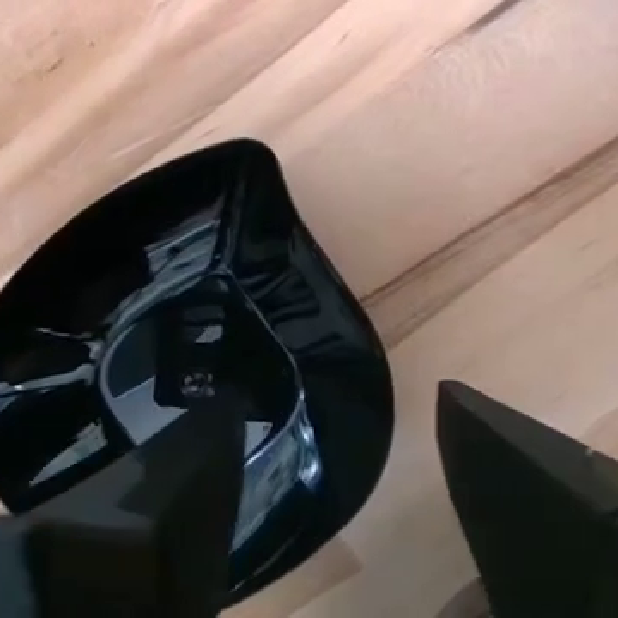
Operator: how much do we translate the arm in the plane normal to the approach direction to target the glossy black teardrop-shaped mini plate near [177, 302]
Robot: Jog 1.4in left and 0.6in up.
